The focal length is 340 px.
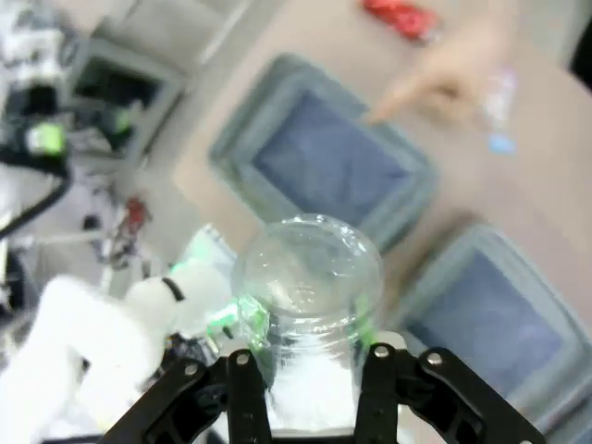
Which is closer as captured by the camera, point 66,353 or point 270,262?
point 270,262

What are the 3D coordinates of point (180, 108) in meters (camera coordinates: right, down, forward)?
(-0.633, -0.683, 1.742)

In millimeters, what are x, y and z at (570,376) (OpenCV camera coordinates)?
(403, 212, 339)

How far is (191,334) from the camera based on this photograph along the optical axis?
2.380 ft

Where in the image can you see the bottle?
(305,278)

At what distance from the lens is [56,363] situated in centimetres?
38.5

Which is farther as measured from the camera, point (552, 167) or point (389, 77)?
point (389, 77)

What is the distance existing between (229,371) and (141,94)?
1800mm

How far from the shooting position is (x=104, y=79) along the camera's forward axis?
1.44m

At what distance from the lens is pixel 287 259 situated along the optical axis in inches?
4.45

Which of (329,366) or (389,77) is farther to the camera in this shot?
(389,77)

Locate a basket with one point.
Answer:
(277, 84)

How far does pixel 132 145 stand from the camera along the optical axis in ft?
5.38

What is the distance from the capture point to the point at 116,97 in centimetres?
153.5

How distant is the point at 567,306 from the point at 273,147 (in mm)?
490

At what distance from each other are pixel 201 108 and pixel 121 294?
1.29 m

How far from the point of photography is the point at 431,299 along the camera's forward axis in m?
0.45

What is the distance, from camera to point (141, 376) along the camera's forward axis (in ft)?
1.38

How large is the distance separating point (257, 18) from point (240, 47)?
0.623 feet
